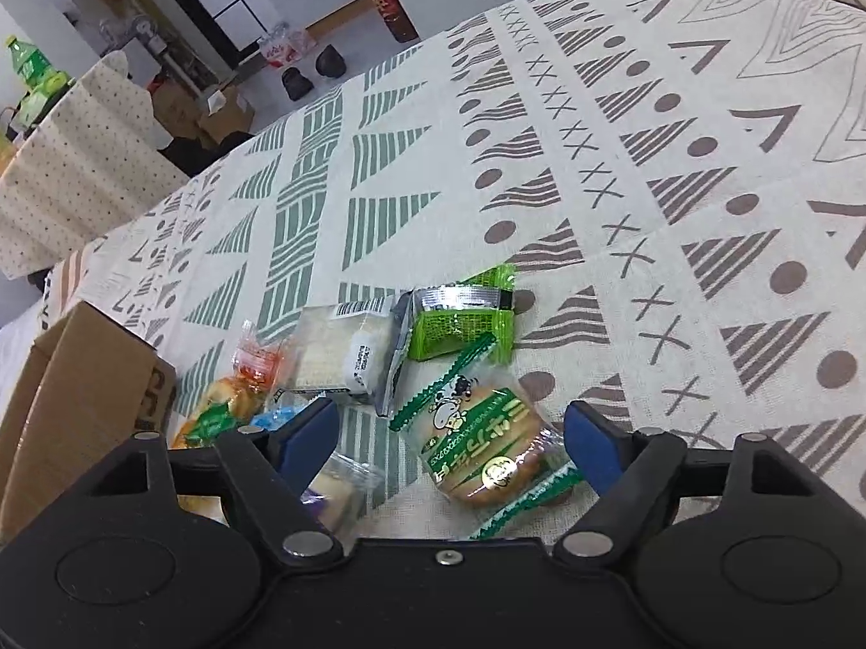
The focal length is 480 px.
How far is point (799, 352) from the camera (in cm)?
14.5
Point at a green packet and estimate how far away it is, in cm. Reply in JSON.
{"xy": [455, 316], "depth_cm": 20.9}
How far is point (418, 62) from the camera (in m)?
0.439
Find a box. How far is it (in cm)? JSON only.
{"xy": [235, 116], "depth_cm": 185.4}
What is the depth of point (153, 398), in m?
0.290
